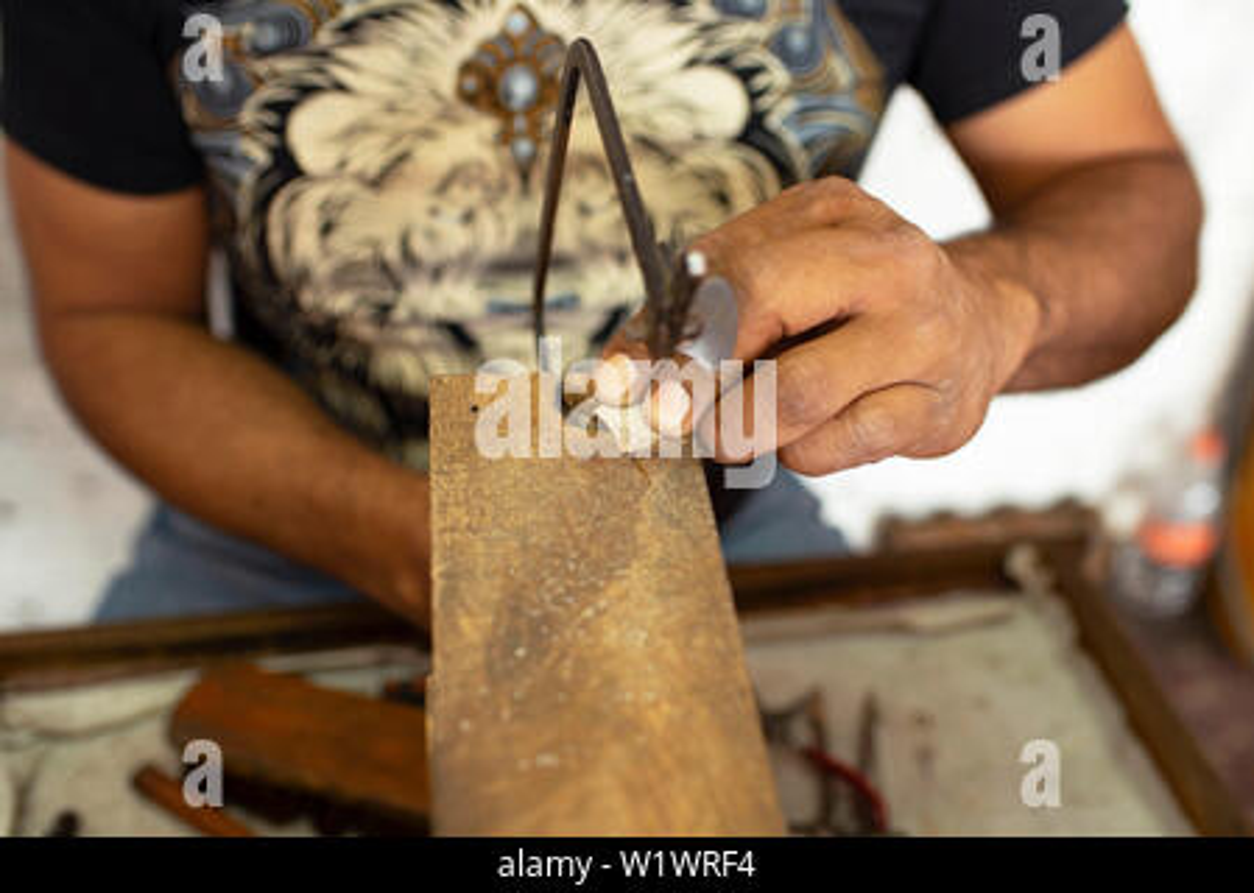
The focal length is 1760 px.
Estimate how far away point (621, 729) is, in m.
0.597
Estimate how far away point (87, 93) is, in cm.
91.7
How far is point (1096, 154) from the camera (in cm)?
96.1
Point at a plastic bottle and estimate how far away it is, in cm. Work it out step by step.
Location: (1174, 534)
Edges: (1143, 615), (1216, 431)
Span in pixels = √((1216 − 1143)² + (615 − 431)²) = 198 px
Real span ≈ 18.0 cm
Distance from the camera = focal length × real span / span in pixels = 1760 × 18.0 / 198 = 160.0 cm
